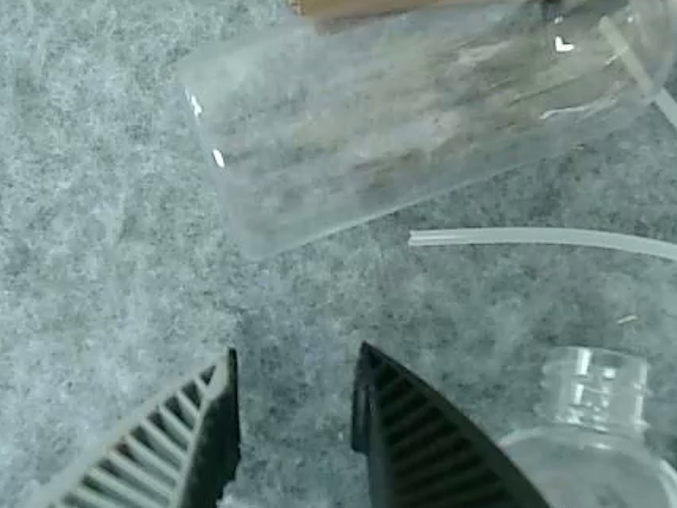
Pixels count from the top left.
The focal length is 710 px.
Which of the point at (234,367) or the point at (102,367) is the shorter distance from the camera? the point at (234,367)
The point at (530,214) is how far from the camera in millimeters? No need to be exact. 174 millimetres
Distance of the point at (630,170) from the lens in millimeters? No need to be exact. 176 millimetres
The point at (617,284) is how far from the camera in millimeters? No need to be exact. 170 millimetres
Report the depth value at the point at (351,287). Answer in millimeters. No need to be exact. 171 millimetres
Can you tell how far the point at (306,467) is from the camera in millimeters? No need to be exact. 160 millimetres
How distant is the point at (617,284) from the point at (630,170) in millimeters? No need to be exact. 28 millimetres
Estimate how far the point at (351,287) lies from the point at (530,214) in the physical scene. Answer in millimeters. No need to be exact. 47 millimetres
